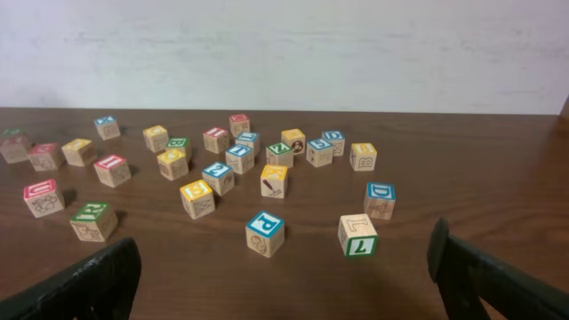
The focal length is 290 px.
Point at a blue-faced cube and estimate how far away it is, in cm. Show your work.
Location: (265, 227)
Edges: (247, 224), (283, 242)
Apparent size = sqrt((283 - 247)**2 + (242 - 224)**2) = 40 px
Physical size ~ 4.2 cm
Distance = focal length * physical size / apparent size = 290 * 4.2 / 40 = 30.4 cm
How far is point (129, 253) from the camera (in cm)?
8.9
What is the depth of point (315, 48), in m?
0.55
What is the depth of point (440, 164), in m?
0.44
